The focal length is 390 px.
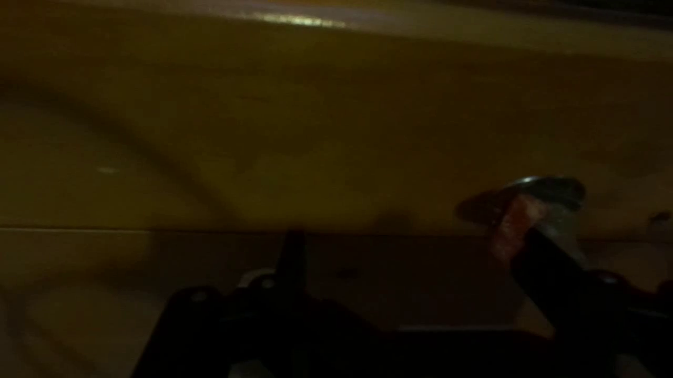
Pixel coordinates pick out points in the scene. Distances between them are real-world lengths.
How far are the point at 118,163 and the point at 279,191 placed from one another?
0.056 metres

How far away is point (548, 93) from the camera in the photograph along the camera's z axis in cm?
13.1

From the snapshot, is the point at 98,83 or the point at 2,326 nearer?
the point at 98,83

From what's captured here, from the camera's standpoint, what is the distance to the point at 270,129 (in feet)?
0.430

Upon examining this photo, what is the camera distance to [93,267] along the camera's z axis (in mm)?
164

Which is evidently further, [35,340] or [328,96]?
[35,340]

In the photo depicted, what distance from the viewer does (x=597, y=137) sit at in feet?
0.469

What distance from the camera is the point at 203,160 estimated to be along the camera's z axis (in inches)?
5.35

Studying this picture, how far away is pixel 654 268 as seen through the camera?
0.193 m

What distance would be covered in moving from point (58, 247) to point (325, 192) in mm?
110

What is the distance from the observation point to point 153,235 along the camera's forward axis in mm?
156

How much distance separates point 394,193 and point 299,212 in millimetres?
38

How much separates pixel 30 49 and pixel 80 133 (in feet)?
0.089

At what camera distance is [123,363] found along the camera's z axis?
20.8cm

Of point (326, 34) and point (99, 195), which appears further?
point (99, 195)

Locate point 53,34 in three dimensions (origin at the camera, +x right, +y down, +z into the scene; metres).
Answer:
(-0.080, -0.044, 0.107)

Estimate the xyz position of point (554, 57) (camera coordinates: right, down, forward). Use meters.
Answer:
(0.068, -0.043, 0.123)

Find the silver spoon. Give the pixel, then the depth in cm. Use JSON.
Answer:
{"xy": [562, 190], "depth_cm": 15.5}
